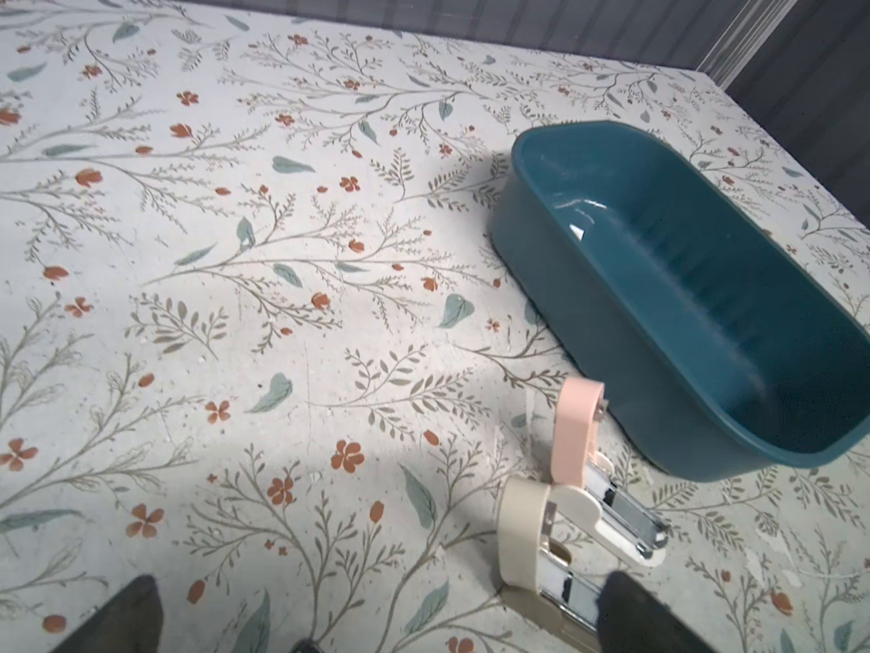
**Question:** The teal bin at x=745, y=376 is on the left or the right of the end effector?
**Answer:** Right.

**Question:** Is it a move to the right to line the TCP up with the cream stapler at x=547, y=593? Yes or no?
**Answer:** Yes.

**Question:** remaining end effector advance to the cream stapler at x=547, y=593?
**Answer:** 6.4 cm.

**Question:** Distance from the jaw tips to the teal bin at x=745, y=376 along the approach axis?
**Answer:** 21.4 cm.

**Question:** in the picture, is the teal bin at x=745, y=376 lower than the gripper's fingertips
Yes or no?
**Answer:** No.

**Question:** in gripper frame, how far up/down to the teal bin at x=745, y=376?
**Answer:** 7.6 cm down.

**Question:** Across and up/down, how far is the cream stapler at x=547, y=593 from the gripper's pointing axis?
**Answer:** 7.4 cm to the right / 8.9 cm down.

